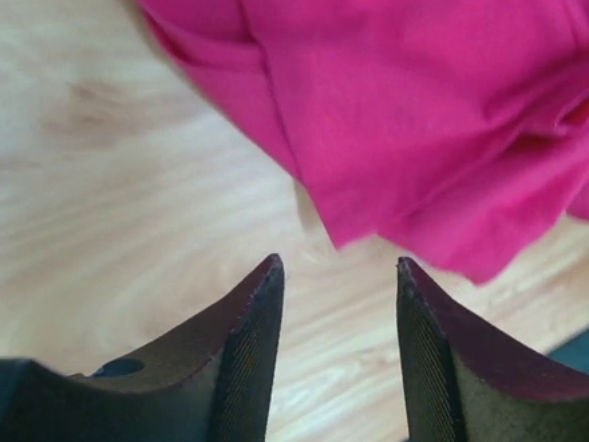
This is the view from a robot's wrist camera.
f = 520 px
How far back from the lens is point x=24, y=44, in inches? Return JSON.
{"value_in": 8.3}

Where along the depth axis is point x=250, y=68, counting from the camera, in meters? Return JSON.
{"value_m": 0.230}

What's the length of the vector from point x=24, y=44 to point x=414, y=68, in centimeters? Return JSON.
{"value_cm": 16.4}

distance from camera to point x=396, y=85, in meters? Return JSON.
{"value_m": 0.242}

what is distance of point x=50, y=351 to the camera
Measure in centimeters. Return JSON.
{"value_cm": 25.1}

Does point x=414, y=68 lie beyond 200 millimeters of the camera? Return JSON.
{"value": true}

